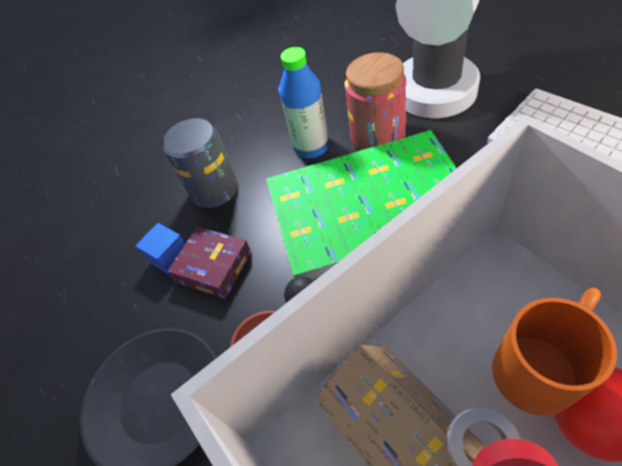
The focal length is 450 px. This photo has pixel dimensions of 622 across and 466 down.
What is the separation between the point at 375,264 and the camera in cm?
39.1

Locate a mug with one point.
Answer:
[554,353]

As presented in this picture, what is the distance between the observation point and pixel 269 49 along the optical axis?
877 mm

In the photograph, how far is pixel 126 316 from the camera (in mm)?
567

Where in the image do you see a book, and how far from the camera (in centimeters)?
(352,198), 59.1 centimeters

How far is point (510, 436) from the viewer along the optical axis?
31.9 cm

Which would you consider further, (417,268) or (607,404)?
(417,268)

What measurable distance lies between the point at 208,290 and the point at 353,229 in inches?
7.73

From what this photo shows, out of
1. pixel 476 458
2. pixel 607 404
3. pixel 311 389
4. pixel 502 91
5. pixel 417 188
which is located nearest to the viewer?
pixel 476 458

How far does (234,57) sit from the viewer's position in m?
0.877

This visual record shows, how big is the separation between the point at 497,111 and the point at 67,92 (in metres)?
0.803

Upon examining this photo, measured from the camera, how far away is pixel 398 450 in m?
0.363

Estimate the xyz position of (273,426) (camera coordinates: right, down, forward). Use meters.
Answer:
(-0.038, 0.199, 0.459)

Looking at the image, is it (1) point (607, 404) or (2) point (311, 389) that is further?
(2) point (311, 389)

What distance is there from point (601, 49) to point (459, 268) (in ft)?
1.622

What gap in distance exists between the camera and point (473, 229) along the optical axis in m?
0.506

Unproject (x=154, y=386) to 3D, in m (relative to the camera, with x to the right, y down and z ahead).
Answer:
(-0.176, 0.173, 0.502)

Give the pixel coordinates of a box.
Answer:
(210, 262)

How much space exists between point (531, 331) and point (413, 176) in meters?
0.270

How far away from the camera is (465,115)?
688mm
